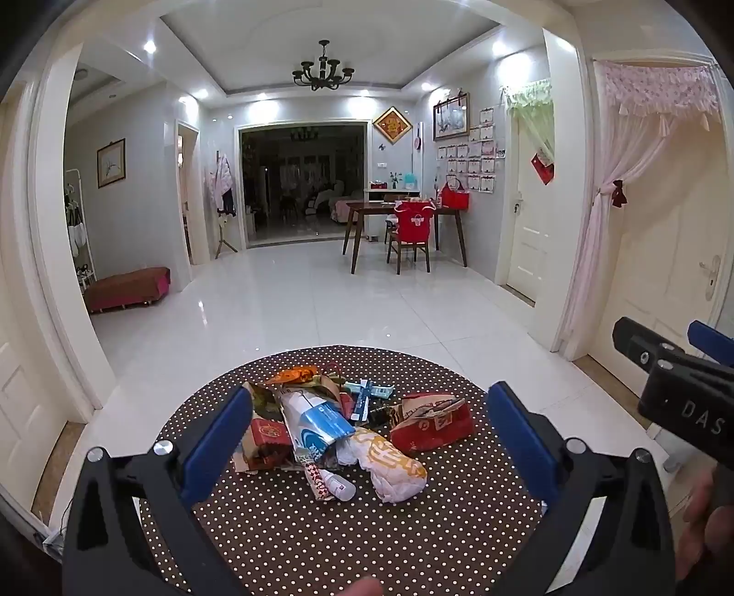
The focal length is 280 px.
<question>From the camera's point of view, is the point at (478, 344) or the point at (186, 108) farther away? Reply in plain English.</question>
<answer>Out of the point at (186, 108) and the point at (478, 344), the one further from the camera is the point at (186, 108).</answer>
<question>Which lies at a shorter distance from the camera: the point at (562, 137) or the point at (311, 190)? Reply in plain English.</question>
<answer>When the point at (562, 137) and the point at (311, 190) are compared by distance to the camera, the closer is the point at (562, 137).</answer>
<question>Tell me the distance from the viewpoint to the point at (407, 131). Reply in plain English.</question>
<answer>From the lens, the point at (407, 131) is about 403 cm away.</answer>
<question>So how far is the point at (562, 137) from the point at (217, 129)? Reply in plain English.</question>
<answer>Measured in 3D, the distance from the point at (562, 137) to the point at (217, 129) is 448 cm.</answer>
